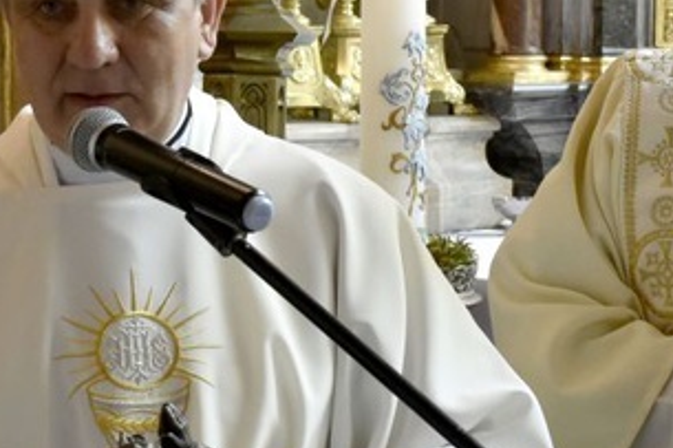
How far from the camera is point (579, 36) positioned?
229 inches

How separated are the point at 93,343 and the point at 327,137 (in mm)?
2688

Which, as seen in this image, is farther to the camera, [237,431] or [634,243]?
[634,243]

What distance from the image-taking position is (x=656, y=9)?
19.7 ft

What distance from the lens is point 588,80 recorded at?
5.71 metres

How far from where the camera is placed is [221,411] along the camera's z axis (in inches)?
91.2

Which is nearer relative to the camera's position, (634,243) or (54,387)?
(54,387)

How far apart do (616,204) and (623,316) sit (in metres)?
0.17

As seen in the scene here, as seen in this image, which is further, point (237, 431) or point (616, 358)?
point (616, 358)

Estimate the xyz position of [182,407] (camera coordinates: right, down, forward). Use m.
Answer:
(-0.17, 0.20, 2.31)

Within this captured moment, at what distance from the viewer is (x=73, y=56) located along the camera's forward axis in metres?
2.17

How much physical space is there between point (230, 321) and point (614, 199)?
76 centimetres

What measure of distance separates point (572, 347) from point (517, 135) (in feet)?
9.27

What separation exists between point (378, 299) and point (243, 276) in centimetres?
15

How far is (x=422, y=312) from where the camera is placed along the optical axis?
2398mm

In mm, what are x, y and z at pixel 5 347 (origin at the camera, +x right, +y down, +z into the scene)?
(-352, 132, 2303)

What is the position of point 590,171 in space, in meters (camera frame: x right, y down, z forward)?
(0.35, -0.07, 2.97)

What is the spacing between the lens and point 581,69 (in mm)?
5742

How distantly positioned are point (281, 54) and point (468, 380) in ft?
2.44

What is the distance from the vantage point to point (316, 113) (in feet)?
16.7

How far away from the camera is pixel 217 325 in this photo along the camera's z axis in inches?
92.6
